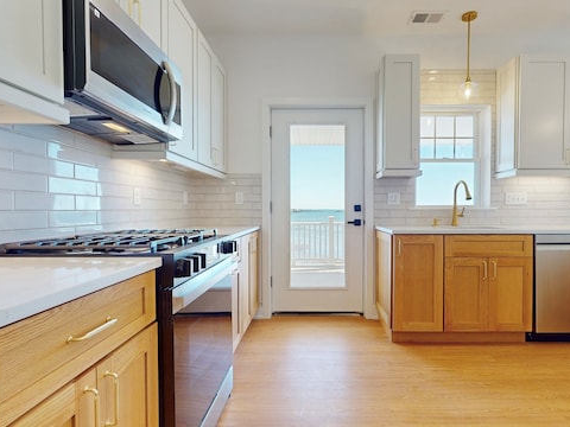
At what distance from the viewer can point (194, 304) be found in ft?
4.54

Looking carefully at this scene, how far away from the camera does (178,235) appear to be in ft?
5.46

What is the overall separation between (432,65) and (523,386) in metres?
2.62

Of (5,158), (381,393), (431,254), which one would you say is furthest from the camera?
(431,254)

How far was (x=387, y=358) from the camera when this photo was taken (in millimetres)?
2405

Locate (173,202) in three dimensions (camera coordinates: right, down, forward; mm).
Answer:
(-865, -88, 2951)

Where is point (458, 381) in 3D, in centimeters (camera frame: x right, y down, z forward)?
(102, 98, 208)

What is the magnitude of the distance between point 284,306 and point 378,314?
859 mm

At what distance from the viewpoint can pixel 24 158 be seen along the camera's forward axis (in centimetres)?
149

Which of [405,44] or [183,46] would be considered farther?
[405,44]

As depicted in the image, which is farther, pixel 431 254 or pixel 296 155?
pixel 296 155

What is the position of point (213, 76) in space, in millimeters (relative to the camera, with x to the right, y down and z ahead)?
(-557, -1077, 2927)

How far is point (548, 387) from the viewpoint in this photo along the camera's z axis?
77.7 inches

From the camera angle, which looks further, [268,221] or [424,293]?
[268,221]

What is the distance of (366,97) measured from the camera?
10.8 feet

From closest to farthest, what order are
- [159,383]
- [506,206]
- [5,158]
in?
[159,383], [5,158], [506,206]

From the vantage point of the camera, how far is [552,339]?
2.63 metres

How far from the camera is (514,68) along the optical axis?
2.88 metres

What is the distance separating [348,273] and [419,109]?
1565 millimetres

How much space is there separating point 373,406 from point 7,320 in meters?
1.73

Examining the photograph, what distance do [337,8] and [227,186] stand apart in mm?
1744

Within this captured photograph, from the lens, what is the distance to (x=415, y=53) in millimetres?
3152

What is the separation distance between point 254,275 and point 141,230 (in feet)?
4.07
